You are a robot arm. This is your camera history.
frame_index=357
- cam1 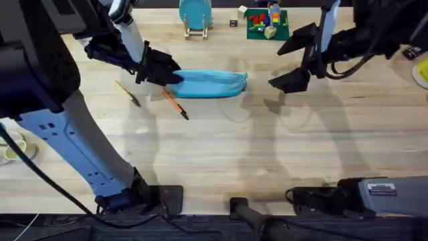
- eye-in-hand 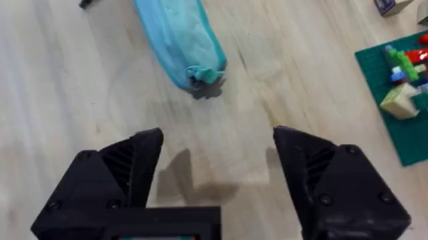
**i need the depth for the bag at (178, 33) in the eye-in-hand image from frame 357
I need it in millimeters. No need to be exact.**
Approximately 253 mm.

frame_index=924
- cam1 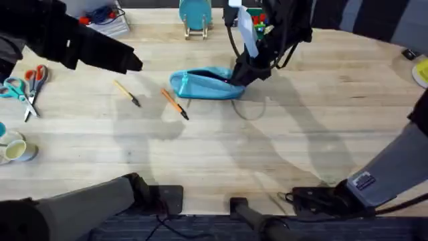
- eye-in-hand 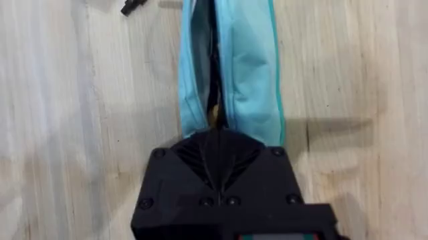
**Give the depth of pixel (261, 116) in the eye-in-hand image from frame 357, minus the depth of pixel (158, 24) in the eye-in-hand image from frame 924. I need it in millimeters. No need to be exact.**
52 mm.

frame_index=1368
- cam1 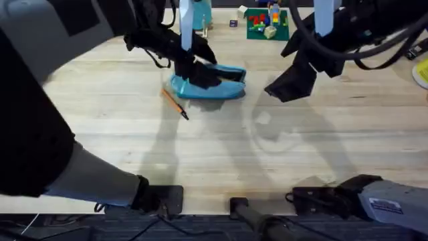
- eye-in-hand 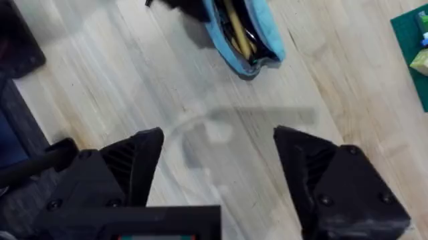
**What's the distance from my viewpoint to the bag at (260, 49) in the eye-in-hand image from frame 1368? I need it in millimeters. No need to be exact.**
Approximately 355 mm.

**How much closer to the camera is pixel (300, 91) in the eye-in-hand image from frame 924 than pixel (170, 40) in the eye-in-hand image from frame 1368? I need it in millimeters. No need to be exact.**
152 mm.

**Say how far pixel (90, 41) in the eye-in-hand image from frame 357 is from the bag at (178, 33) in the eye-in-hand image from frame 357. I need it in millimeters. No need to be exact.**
Approximately 163 mm.

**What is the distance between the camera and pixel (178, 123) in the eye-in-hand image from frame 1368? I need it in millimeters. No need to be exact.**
Approximately 414 mm.

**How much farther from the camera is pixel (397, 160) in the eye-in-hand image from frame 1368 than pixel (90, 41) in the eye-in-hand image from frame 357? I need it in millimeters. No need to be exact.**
64 mm.

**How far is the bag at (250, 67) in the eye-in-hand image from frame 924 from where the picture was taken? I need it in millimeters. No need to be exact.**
Approximately 189 mm.

